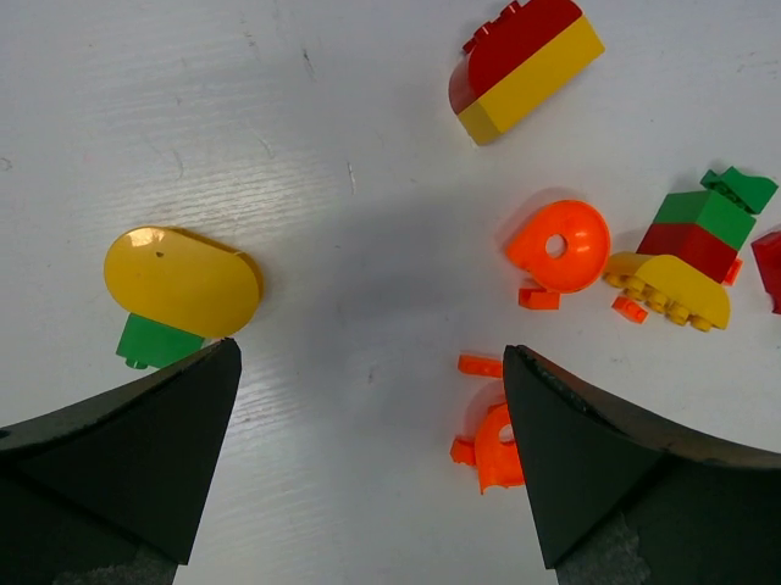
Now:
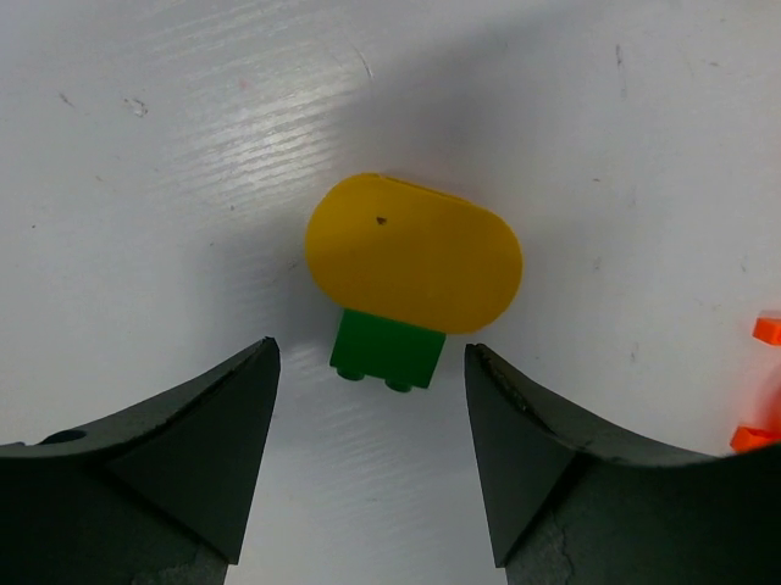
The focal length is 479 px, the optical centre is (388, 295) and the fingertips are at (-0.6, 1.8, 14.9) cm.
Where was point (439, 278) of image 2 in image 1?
[199, 297]
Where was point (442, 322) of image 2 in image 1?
[201, 329]
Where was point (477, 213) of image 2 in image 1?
[228, 255]
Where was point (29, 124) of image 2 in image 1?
out of view
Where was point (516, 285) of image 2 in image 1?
[255, 307]
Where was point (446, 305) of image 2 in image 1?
[203, 316]
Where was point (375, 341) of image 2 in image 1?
[152, 339]
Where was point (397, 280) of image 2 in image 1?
[169, 296]
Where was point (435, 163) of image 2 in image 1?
[221, 225]
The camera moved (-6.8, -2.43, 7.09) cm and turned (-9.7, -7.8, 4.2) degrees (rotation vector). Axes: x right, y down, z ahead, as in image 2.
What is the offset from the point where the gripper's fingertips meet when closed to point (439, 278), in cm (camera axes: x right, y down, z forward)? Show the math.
In image 1: (199, 297)
Lens distortion: small
With the camera's turn undone = (199, 297) rotated by (9.7, 7.8, -4.2) degrees = (267, 228)
Disparity in x = 267 − 439 = -172 px
Pixels from centre = 267 − 388 = -121 px
Depth = (focal length × move right − pixels from centre × move ahead) ÷ disparity = (479 × (-6.8) − (-121) × 7.09) ÷ (-172) = (-3257.2 − (-857.89)) ÷ (-172) = -2399.31 ÷ (-172) = 13.9 cm
Right of the camera = (x − centre x) × depth ÷ focal length = (439 − 388) × 13.9 ÷ 479 = 1.5 cm
Down from the camera = (y − centre y) × depth ÷ focal length = (278 − 295) × 13.9 ÷ 479 = -0.5 cm
Offset = (right, down, depth) − fingertips = (1.5, -0.5, 13.9) − (-0.6, 1.8, 14.9) = (2.1, -2.3, -1.0) cm
Would the fingertips close on that exact spot? no
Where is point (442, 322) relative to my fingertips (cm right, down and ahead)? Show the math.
In image 1: (201, 329)
Lens distortion: small
With the camera's turn undone = (201, 329) rotated by (9.7, 7.8, -4.2) degrees = (273, 259)
Disparity in x = 273 − 442 = -169 px
Pixels from centre = 273 − 388 = -115 px
Depth = (focal length × move right − pixels from centre × move ahead) ÷ disparity = (479 × (-6.8) − (-115) × 7.09) ÷ (-169) = (-3257.2 − (-815.35)) ÷ (-169) = -2441.85 ÷ (-169) = 14.4 cm
Right of the camera = (x − centre x) × depth ÷ focal length = (442 − 388) × 14.4 ÷ 479 = 1.6 cm
Down from the camera = (y − centre y) × depth ÷ focal length = (322 − 295) × 14.4 ÷ 479 = 0.8 cm
Offset = (right, down, depth) − fingertips = (1.6, 0.8, 14.4) − (-0.6, 1.8, 14.9) = (2.2, -1.0, -0.5) cm
Would the fingertips close on that exact spot? maybe
